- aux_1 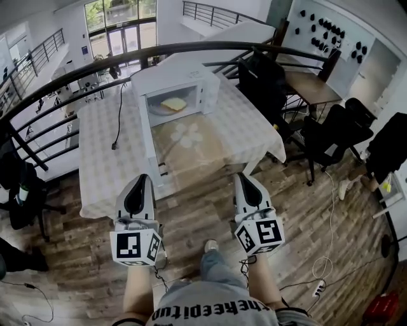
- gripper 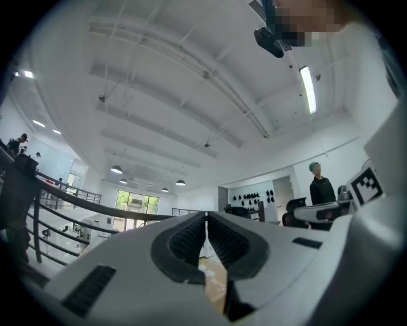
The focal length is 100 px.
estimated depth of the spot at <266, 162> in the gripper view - 3.14 m
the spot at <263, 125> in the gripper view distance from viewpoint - 2.66 m
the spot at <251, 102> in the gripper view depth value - 2.00 m
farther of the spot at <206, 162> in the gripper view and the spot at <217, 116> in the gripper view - The spot at <206, 162> in the gripper view
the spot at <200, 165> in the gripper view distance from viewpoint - 5.86 m
